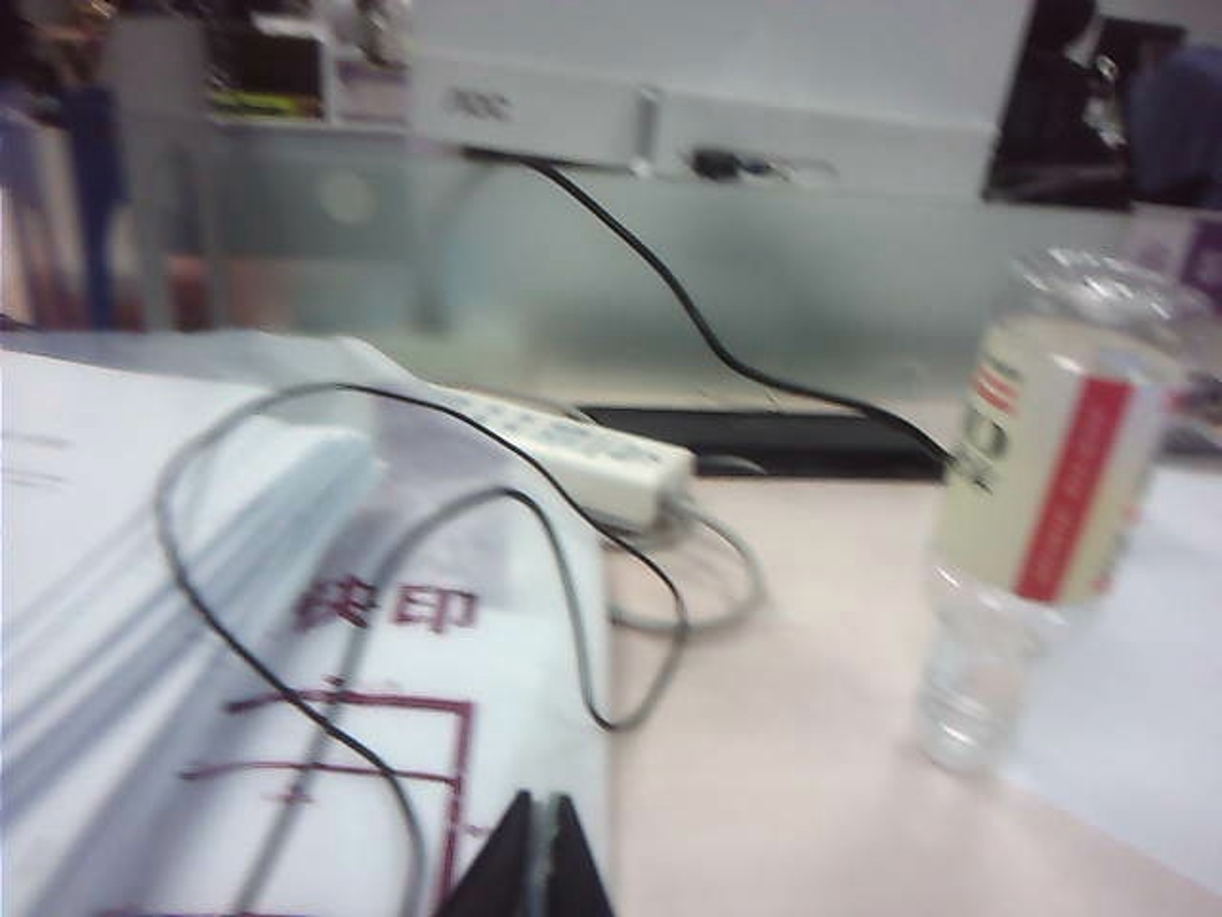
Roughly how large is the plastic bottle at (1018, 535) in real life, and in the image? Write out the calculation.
Physical span ≈ 20.4 cm
Edges: (936, 761), (1119, 262)
Span in pixels = sqrt((1119 - 936)^2 + (761 - 262)^2) = 531 px
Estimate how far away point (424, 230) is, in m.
0.608
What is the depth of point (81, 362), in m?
0.427
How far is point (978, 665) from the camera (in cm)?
33.4
